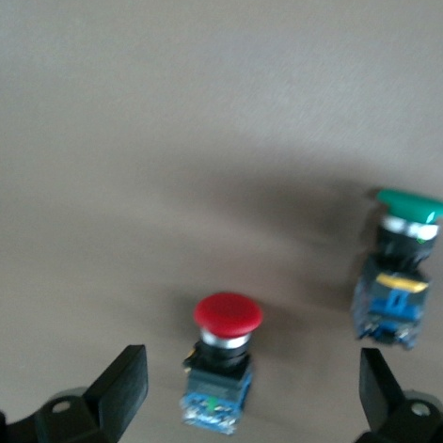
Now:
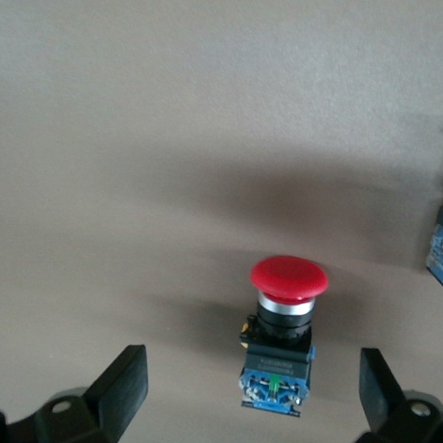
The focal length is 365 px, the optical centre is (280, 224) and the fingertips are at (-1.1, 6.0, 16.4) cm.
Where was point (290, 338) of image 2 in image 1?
[224, 367]
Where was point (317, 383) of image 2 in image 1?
[250, 403]
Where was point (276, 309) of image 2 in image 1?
[215, 342]
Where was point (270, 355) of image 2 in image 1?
[208, 381]
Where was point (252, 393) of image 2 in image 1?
[192, 412]
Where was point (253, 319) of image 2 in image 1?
[198, 346]
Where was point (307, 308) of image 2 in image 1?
[241, 341]
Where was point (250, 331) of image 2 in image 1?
[194, 357]
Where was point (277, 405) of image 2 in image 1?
[213, 424]
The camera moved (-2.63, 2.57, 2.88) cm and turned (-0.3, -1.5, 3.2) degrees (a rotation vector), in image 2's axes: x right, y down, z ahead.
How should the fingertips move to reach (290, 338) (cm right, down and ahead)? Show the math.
Same point in image 1: (224, 367)
Lens distortion: small
Without the rotation = (224, 367) rotated by (0.3, 1.5, -3.2) degrees = (242, 367)
Shift in x = 242 - 290 = -48 px
Pixels from centre = 242 - 280 = -38 px
Depth = (focal length · move right - pixels from centre · move ahead) / shift = (365 · (-2.63) - (-38) · 2.88) / (-48) = (-959.95 - (-109.44)) / (-48) = -850.51 / (-48) = 17.7 cm
Right of the camera = (x - centre x) · depth / focal length = (290 - 280) · 17.7 / 365 = 0.5 cm
Down from the camera = (y - centre y) · depth / focal length = (338 - 224) · 17.7 / 365 = 5.5 cm
Offset = (right, down, depth) - fingertips = (0.5, 5.5, 17.7) - (-1.1, 6.0, 16.4) = (1.6, -0.5, 1.3) cm
Would the fingertips close on that exact spot? maybe
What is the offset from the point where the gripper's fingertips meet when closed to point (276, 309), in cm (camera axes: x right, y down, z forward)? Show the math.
Same point in image 1: (215, 342)
Lens distortion: small
Without the rotation = (215, 342) rotated by (0.3, 1.5, -3.2) degrees = (231, 343)
Shift in x = 231 - 276 = -45 px
Pixels from centre = 231 - 280 = -49 px
Depth = (focal length · move right - pixels from centre · move ahead) / shift = (365 · (-2.63) - (-49) · 2.88) / (-45) = (-959.95 - (-141.12)) / (-45) = -818.83 / (-45) = 18.2 cm
Right of the camera = (x - centre x) · depth / focal length = (276 - 280) · 18.2 / 365 = -0.2 cm
Down from the camera = (y - centre y) · depth / focal length = (309 - 224) · 18.2 / 365 = 4.2 cm
Offset = (right, down, depth) - fingertips = (-0.2, 4.2, 18.2) - (-1.1, 6.0, 16.4) = (0.9, -1.8, 1.8) cm
Would the fingertips close on that exact spot? no
